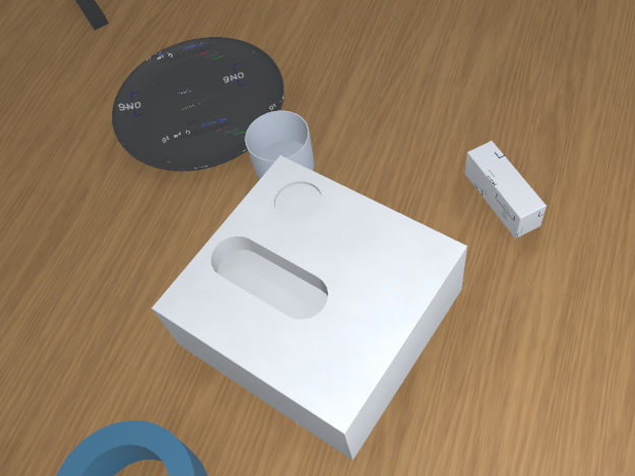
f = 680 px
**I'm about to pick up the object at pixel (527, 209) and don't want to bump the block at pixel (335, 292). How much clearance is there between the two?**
74 mm.

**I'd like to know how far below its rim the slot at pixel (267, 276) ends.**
23 mm.

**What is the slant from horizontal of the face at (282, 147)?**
1°.

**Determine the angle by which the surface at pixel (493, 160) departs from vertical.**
90°.

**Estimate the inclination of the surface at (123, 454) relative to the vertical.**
0°.

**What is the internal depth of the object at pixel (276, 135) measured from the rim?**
45 mm.

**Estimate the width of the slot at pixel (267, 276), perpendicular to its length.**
41 mm.

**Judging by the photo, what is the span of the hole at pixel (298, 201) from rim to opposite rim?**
42 mm.

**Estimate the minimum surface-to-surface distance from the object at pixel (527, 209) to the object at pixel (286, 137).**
153 mm.

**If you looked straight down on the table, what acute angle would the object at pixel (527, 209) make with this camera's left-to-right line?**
64°.

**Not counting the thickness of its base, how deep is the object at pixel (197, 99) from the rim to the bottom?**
10 mm.

